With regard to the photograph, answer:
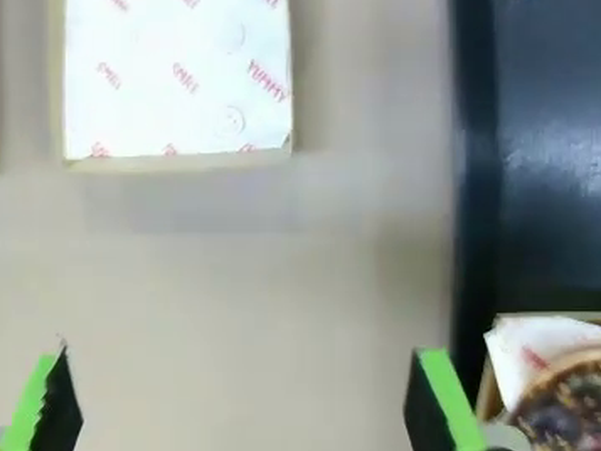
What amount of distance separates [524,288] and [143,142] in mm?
205

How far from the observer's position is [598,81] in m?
0.245

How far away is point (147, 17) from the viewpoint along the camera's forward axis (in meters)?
0.304

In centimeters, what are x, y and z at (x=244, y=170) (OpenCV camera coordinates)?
(-2.8, -2.7, 30.5)

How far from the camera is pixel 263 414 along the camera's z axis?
32.6 centimetres

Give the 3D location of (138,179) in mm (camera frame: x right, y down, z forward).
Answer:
(-88, -25, 324)

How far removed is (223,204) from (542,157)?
0.159 m

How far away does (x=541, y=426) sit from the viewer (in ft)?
0.808

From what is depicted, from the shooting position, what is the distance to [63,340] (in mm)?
358

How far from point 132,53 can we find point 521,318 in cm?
23.4

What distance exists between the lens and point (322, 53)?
28.4 centimetres

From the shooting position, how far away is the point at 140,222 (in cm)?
32.8

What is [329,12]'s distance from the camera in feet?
0.914

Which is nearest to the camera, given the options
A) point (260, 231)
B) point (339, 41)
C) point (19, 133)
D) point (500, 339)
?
point (500, 339)

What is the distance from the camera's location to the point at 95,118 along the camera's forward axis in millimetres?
320

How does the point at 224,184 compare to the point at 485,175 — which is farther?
the point at 224,184

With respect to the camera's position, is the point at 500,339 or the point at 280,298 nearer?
the point at 500,339

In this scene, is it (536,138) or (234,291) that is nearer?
(536,138)

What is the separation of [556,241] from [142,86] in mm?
221

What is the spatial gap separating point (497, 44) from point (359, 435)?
0.206m

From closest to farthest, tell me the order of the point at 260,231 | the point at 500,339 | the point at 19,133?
1. the point at 500,339
2. the point at 260,231
3. the point at 19,133

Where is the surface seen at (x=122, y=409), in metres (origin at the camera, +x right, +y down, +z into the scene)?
(-0.108, 0.115, 0.354)

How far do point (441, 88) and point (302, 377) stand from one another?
162 millimetres
